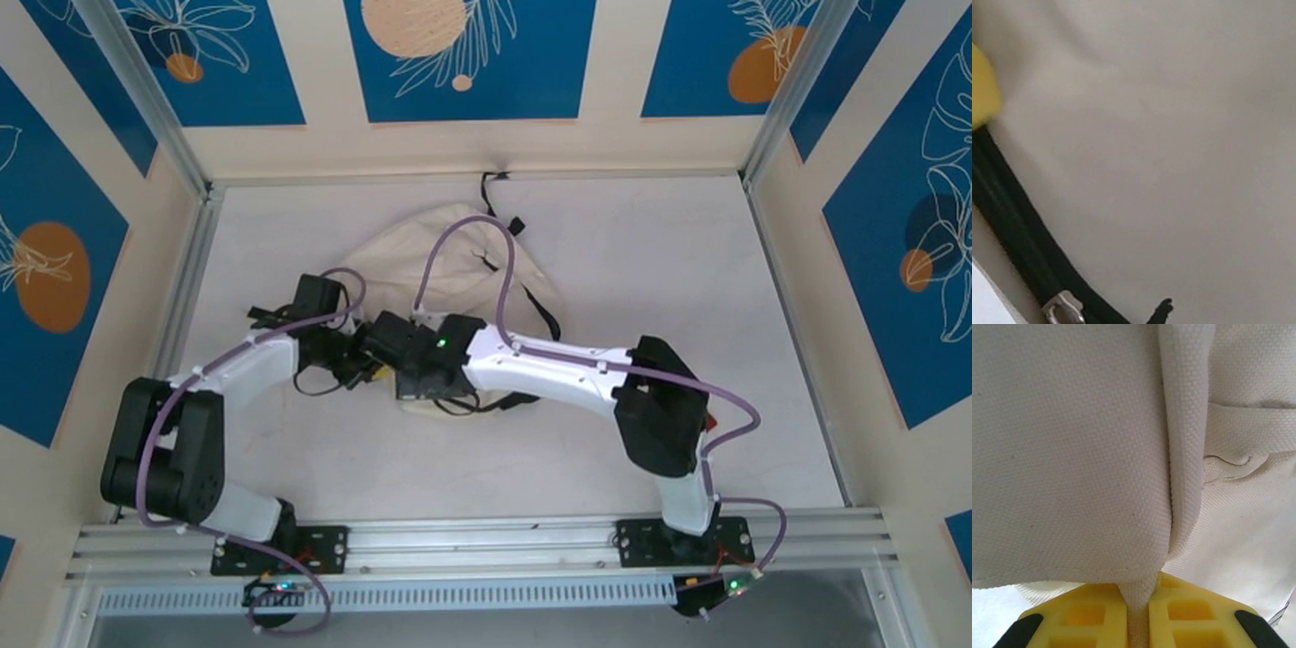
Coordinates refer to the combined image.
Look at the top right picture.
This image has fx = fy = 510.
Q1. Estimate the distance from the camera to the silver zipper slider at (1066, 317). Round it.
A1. About 0.17 meters

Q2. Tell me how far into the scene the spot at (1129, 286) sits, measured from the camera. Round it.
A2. About 0.17 meters

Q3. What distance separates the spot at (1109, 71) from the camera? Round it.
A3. About 0.16 meters

